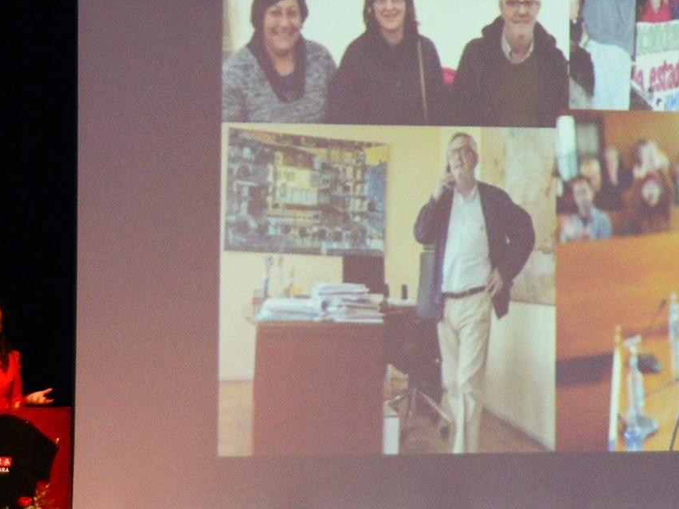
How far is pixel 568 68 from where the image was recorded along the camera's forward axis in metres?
8.01

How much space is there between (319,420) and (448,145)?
1500mm

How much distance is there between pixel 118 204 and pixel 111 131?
356 mm

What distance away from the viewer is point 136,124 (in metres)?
8.00

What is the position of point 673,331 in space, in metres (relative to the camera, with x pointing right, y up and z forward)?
(1.68, -0.38, 7.99)

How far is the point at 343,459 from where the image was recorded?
7961 mm

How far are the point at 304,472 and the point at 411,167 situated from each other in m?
1.60

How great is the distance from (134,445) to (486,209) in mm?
2076

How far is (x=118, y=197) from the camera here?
26.3ft

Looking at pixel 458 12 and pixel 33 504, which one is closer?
pixel 33 504

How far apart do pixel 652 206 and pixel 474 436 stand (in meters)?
1.46

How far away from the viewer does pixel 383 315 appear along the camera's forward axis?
7.88m

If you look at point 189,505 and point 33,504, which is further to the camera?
point 189,505

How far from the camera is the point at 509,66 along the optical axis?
802cm

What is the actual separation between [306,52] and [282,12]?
228mm

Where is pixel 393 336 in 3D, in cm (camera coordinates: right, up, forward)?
(26, -40, 790)

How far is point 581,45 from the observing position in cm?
801

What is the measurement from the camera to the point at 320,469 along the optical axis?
7.96 m

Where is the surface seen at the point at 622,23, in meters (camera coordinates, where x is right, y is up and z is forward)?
(1.42, 1.16, 8.06)

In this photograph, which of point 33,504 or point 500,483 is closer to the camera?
point 33,504

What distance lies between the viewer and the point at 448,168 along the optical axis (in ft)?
26.2
